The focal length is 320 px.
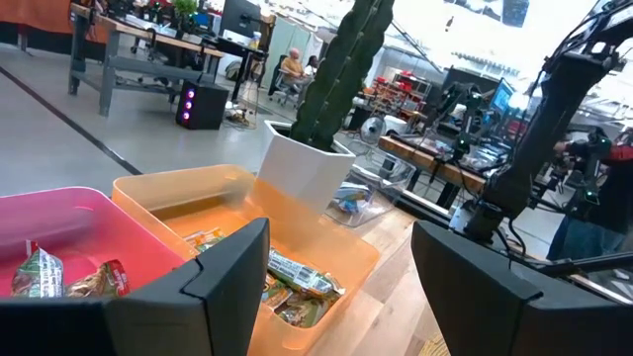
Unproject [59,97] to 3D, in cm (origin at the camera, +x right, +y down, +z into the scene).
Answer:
(-236.3, -76.2, 288.6)

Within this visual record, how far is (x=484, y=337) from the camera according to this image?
0.227 ft

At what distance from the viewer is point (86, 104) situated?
2.965 metres

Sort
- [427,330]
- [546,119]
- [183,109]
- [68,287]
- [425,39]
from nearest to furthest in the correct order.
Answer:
[68,287]
[427,330]
[546,119]
[183,109]
[425,39]

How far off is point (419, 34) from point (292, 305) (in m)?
4.911

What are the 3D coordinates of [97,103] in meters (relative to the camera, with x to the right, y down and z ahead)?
(-2.163, -0.758, 3.094)

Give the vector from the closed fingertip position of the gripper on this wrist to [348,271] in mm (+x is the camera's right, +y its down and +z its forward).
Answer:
(27, 96, 298)

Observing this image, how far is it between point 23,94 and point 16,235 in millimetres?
3416

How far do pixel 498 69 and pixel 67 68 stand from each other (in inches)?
213.13

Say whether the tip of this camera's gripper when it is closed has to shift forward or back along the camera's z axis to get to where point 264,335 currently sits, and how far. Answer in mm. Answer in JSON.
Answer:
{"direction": "forward", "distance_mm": 146}

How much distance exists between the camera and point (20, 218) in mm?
267

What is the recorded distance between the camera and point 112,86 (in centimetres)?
286.4

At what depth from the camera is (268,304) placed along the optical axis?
31.6 cm

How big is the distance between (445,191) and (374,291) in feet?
4.070

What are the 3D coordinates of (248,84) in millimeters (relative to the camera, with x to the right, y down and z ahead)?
(-993, -1362, 4513)

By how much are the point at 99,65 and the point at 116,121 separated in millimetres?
896

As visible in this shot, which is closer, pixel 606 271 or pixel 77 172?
pixel 606 271

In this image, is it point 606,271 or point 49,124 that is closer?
point 606,271

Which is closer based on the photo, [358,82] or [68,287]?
[68,287]

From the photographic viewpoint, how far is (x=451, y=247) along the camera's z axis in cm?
8.2

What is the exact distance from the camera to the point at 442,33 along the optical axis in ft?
14.385

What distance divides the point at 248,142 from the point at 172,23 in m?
1.328

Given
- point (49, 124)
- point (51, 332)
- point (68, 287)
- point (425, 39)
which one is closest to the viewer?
point (51, 332)

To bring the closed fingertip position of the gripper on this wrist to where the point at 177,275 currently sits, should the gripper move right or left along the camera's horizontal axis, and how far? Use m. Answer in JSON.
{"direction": "left", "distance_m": 0.040}

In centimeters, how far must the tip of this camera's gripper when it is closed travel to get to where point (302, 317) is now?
24.7

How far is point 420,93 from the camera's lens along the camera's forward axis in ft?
13.997

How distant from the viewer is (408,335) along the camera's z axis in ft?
1.213
